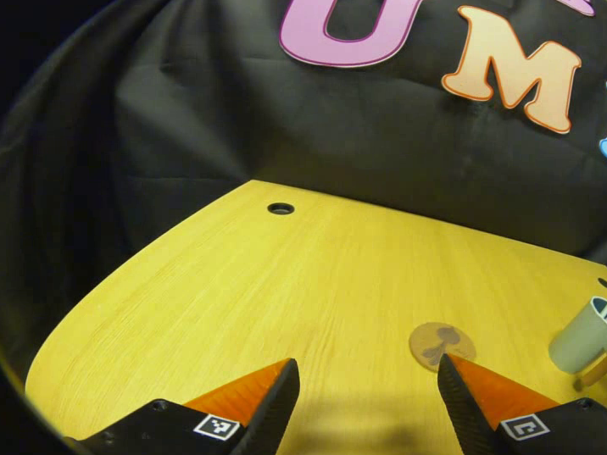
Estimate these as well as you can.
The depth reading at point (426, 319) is 30 centimetres.
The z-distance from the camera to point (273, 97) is 55 centimetres.
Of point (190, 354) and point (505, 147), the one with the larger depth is point (505, 147).
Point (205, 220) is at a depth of 47 centimetres.
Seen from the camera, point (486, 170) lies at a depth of 50 centimetres.
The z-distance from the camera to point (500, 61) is 36 centimetres.
